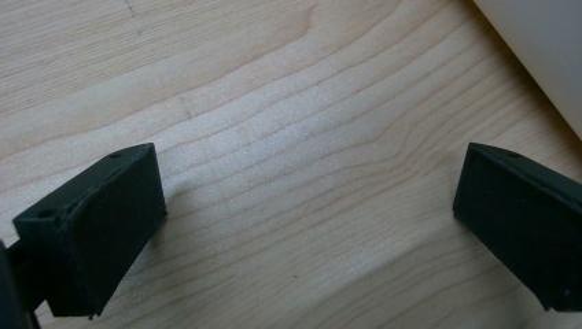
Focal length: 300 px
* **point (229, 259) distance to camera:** 3.5 inches
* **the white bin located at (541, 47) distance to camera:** 4.0 inches
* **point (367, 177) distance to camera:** 3.9 inches
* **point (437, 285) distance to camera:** 3.4 inches
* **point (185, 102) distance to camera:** 4.3 inches
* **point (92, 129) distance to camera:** 4.1 inches
